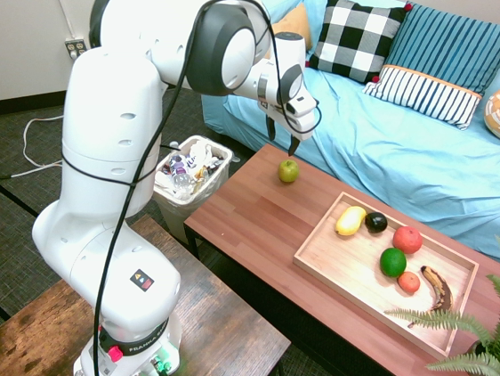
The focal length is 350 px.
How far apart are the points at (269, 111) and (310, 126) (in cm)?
15.2
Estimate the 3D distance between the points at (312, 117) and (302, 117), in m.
0.032
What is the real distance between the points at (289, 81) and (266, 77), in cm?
5.1
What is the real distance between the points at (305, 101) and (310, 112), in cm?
3.4
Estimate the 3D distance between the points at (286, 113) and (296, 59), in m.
0.171
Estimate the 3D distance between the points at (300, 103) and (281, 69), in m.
0.135
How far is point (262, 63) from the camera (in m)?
0.788
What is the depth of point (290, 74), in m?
0.771
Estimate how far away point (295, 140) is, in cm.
97.5
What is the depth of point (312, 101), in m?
0.885
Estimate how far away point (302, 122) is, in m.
0.885
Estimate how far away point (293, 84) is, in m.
0.784
